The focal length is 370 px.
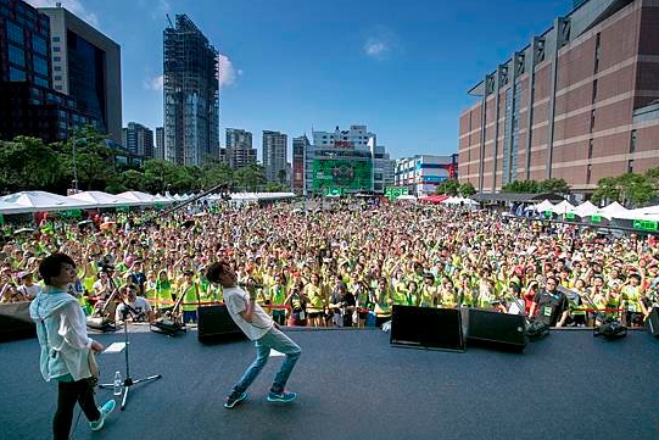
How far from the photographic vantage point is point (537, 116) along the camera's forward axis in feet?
184

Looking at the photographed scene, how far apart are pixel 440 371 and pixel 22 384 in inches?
211

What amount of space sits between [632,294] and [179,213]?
29708 mm

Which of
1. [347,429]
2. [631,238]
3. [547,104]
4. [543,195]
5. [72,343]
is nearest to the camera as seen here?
[72,343]

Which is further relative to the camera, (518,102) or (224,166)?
(224,166)

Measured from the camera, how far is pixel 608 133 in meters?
42.1

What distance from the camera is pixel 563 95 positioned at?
5006 centimetres

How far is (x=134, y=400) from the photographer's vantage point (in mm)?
4231

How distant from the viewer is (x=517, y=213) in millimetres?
40733

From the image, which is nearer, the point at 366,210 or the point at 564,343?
the point at 564,343

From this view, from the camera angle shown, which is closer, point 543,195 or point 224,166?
point 543,195

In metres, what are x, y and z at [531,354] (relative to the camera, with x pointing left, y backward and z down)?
(-3.08, -5.49, 2.05)

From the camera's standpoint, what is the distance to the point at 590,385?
4.54 metres

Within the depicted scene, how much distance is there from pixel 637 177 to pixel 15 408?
3564 cm

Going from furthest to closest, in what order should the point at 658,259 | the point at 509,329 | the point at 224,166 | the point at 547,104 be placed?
the point at 224,166 > the point at 547,104 > the point at 658,259 > the point at 509,329

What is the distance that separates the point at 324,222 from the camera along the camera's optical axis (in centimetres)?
2646

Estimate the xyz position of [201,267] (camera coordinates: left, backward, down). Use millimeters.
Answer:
(3536, -10156, 1323)

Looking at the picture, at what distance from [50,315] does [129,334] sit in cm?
360

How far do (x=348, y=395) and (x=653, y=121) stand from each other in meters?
46.9

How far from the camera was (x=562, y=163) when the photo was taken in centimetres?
4978

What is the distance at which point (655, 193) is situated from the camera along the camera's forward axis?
25735 mm

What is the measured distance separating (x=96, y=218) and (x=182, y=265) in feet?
60.4

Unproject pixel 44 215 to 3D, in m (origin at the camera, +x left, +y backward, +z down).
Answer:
(19.13, -24.87, -0.30)
